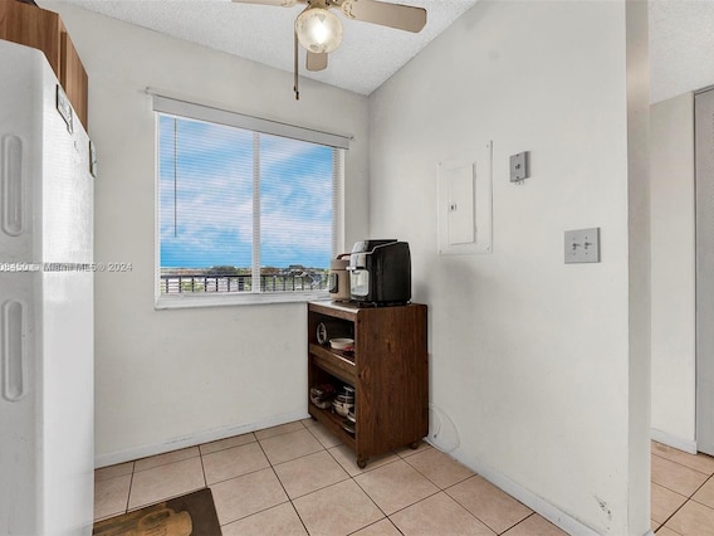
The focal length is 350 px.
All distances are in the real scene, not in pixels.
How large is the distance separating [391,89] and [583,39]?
1483 mm

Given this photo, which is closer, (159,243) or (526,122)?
(526,122)

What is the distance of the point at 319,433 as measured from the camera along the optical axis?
2427 millimetres

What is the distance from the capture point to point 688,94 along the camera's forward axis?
85.8 inches

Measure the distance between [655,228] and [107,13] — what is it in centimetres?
373

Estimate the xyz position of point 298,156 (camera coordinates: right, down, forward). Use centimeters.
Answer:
(-45, -87, 273)

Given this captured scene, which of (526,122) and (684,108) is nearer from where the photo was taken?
(526,122)

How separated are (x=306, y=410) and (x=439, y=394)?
1080 mm

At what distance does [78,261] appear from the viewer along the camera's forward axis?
1.12 metres

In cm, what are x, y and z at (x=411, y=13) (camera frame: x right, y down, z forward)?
(24, -109, 147)

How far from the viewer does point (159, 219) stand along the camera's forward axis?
7.45 ft

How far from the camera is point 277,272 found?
2668mm

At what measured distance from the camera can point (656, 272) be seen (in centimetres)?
230

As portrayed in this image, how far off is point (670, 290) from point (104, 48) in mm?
3844

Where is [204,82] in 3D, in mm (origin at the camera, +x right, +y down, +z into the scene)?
(-1006, -1228, 2348)

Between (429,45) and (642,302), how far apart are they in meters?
1.97

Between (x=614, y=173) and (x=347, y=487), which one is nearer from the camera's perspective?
(x=614, y=173)

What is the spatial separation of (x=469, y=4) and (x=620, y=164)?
1.31 m

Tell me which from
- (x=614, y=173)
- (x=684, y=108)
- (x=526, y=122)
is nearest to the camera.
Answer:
(x=614, y=173)

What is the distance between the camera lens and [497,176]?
1797 millimetres

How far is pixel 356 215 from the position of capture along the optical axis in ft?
9.50

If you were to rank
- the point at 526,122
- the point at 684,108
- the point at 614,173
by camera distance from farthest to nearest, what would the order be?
1. the point at 684,108
2. the point at 526,122
3. the point at 614,173

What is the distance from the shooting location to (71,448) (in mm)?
998
